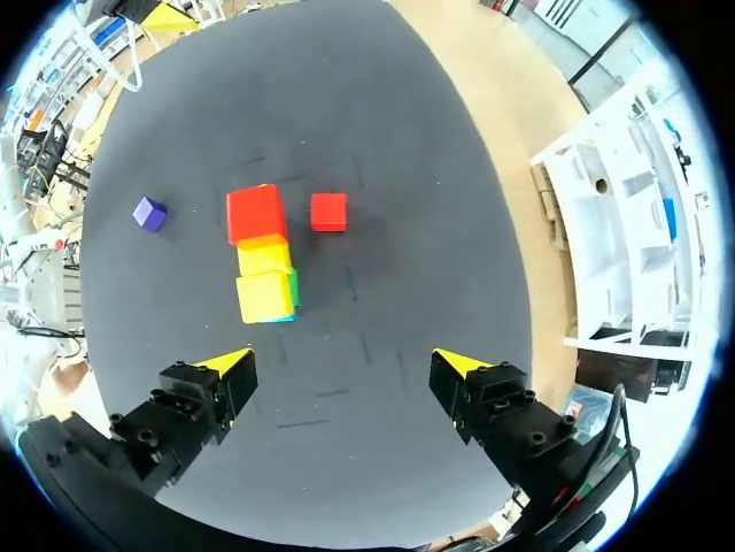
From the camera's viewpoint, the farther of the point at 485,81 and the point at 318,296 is the point at 485,81.
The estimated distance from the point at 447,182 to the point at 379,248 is 12 cm.
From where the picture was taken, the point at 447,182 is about 26 cm away.
